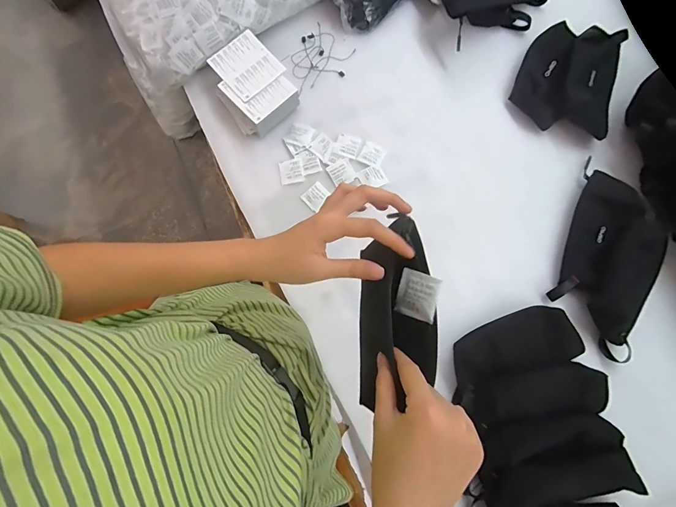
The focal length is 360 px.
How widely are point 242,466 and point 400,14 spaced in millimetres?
735

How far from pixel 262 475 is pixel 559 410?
0.431 meters

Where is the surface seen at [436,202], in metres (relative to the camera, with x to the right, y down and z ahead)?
(0.164, -0.085, 0.601)

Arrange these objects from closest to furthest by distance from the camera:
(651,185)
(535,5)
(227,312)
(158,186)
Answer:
1. (227,312)
2. (651,185)
3. (535,5)
4. (158,186)

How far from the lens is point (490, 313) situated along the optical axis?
0.550 metres

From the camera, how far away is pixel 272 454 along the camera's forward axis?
0.980ft

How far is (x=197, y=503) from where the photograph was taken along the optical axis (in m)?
0.211

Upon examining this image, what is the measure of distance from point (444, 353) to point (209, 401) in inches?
15.05

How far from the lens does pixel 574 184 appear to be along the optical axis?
0.594 meters

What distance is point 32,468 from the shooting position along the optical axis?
0.517 feet

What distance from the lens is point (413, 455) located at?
0.834 feet

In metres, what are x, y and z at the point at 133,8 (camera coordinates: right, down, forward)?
(-0.341, -0.409, 0.606)

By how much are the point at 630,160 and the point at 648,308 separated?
0.811 feet

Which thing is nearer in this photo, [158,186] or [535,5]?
[535,5]

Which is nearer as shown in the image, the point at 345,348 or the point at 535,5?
the point at 345,348

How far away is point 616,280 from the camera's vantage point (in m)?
0.530

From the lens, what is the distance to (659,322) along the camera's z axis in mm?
555

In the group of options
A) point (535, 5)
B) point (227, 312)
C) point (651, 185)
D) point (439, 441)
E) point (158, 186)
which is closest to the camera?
point (439, 441)

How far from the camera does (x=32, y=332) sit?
0.199 metres

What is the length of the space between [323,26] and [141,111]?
1.202m

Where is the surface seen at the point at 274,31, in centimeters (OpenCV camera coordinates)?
(-11.5, -40.4, 66.1)

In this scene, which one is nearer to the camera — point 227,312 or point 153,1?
point 227,312

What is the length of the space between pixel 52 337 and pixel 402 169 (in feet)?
1.727
